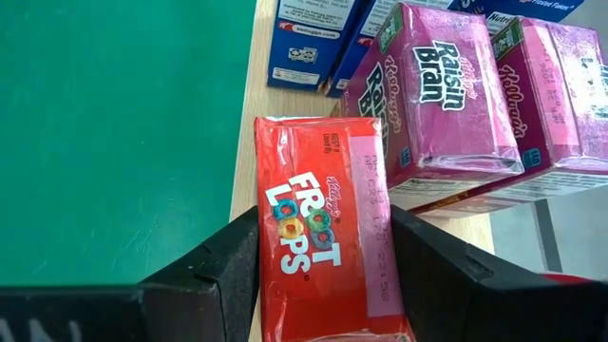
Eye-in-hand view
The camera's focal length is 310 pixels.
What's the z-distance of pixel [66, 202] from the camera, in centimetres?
About 32.4 cm from the camera.
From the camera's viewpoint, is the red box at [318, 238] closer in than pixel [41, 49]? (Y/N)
Y
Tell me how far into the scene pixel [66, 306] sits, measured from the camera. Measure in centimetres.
Roughly 3.4 cm from the viewpoint.
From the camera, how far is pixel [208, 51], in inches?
Roughly 16.1 in from the viewpoint.
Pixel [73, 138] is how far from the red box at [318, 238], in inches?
I'd say 14.5 in.
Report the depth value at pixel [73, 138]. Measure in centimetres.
About 34.5 cm.
